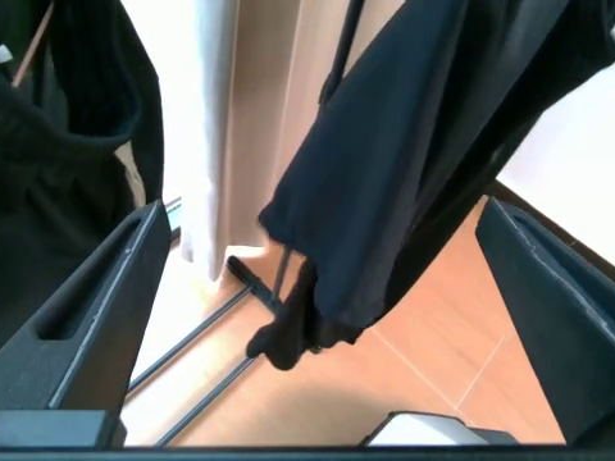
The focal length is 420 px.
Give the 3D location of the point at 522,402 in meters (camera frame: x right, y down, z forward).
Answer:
(0.638, 0.513, 1.243)

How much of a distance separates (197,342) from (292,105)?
0.72 meters

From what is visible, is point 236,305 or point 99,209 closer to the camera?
point 99,209

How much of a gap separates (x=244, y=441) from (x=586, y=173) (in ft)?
4.39

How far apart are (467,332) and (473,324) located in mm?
41

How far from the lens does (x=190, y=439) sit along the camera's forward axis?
1.03 m

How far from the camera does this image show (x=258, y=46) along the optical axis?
2.349 ft

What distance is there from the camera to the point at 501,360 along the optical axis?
1310 millimetres

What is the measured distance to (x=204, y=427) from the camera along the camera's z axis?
1.07 m

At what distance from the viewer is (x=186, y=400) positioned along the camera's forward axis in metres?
1.09

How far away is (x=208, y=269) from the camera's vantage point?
3.891 feet

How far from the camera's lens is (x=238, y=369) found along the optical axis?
45.34 inches

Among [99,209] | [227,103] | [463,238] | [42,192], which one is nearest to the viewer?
[42,192]

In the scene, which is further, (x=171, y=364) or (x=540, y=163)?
(x=540, y=163)

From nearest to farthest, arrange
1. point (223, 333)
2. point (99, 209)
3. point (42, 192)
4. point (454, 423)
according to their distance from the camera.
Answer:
point (42, 192), point (99, 209), point (454, 423), point (223, 333)

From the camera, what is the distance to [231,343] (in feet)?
3.94

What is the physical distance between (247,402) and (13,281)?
974mm

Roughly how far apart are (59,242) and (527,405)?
4.470 feet

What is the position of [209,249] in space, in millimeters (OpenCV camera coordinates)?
(-255, 48, 1077)

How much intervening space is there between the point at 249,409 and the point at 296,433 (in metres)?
0.14

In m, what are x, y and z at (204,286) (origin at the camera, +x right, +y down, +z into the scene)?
(-0.321, 0.173, 1.287)

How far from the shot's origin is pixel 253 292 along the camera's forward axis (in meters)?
1.30

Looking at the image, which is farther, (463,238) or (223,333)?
(463,238)
